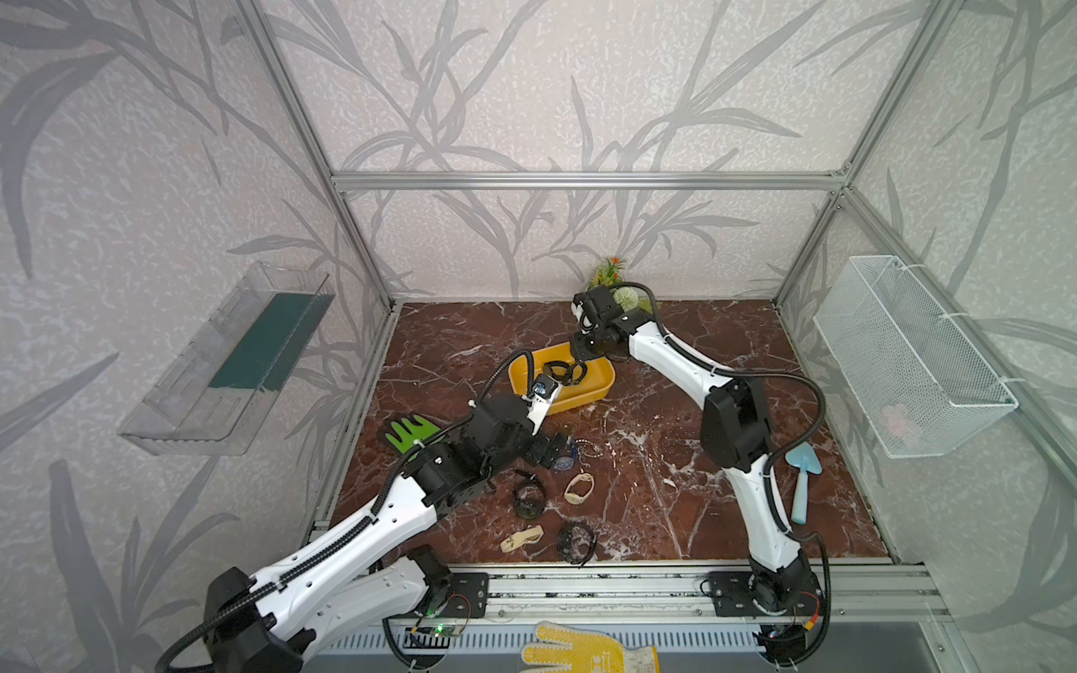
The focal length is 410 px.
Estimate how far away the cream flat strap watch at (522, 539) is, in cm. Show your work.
Edge pixels: (500, 548), (544, 530)
Real span: about 8.8 cm
Span in the image = sqrt((544 - 500)^2 + (548 - 530)^2) = 48 px
Depth = focal length * real span / span in the image = 410 * 8.8 / 48 = 75.2 cm
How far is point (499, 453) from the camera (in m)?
0.587
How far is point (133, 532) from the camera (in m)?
0.547
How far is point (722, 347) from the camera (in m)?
1.119
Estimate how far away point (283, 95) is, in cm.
79.9
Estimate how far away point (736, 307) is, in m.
1.223
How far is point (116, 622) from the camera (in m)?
0.527
